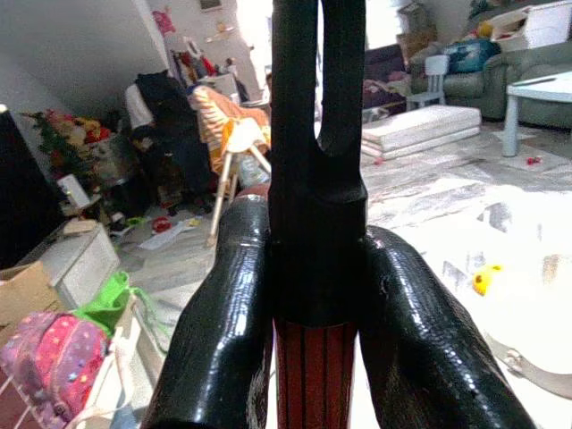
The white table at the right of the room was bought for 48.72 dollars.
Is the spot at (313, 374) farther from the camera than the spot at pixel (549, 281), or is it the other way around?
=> the spot at pixel (549, 281)
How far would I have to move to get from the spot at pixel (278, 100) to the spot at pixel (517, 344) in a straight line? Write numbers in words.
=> one hundred thirteen centimetres
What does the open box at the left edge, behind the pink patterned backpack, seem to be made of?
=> cardboard
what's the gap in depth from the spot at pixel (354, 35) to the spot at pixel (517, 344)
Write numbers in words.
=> eighty-nine centimetres
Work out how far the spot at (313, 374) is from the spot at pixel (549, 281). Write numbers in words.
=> one hundred twenty-three centimetres
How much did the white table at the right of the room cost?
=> 48.72 dollars
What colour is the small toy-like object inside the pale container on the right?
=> yellow
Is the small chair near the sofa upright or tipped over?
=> upright
